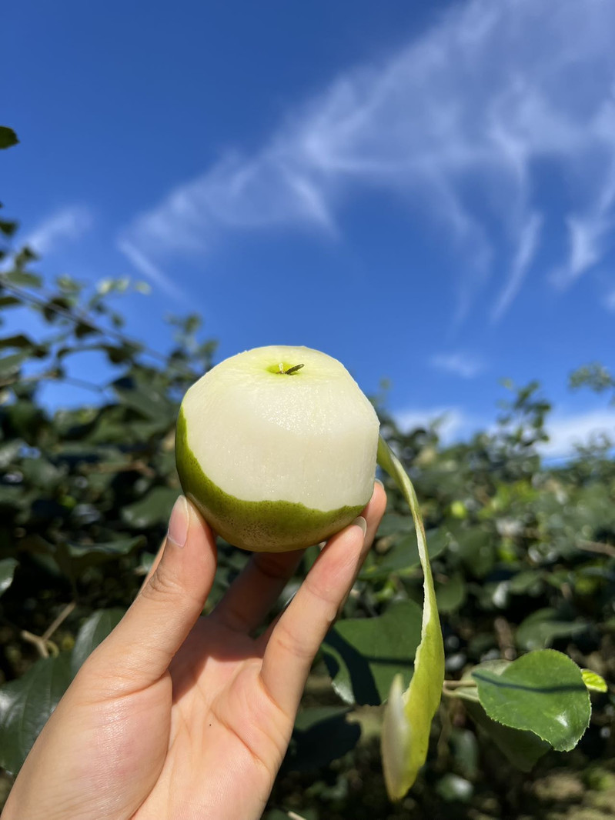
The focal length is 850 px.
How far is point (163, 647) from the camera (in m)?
0.32
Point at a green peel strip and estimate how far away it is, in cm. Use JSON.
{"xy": [427, 665], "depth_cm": 26.5}
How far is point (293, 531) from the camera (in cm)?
32.6
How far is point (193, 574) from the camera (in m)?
0.32
